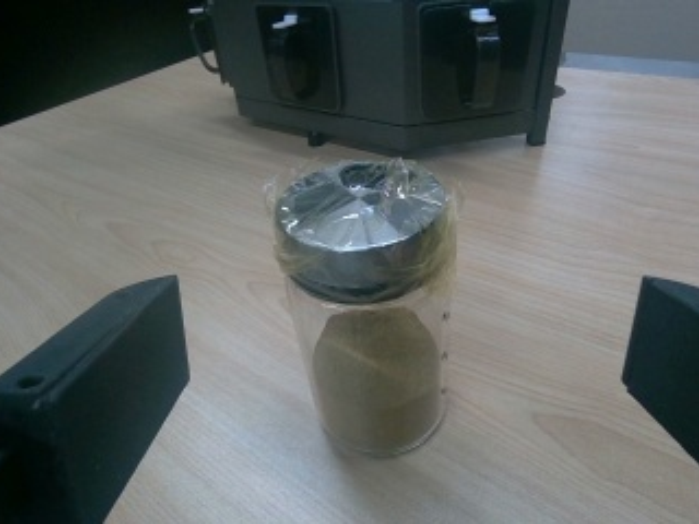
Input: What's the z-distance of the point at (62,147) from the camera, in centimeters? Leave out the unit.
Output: 55.2
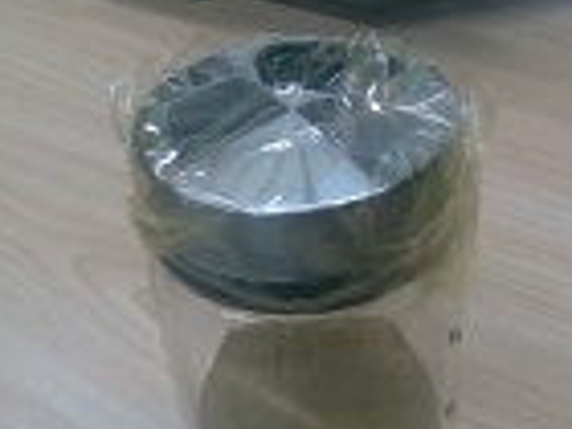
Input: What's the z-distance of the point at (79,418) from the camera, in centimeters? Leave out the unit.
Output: 23.7
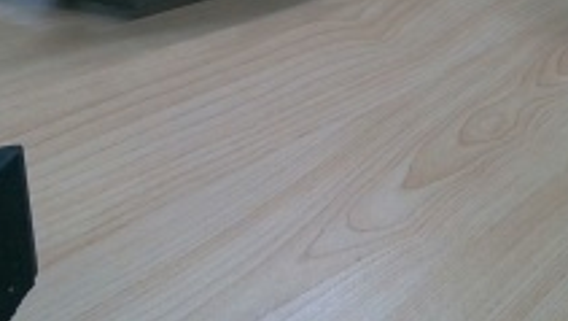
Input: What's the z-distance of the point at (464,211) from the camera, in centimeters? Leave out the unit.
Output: 31.4
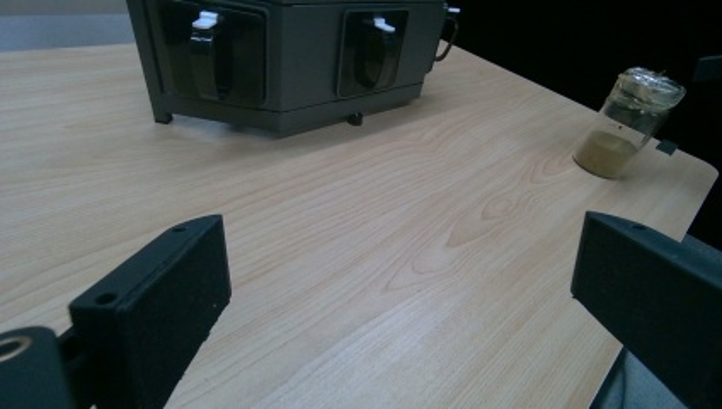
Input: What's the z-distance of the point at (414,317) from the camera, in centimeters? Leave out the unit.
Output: 25.5
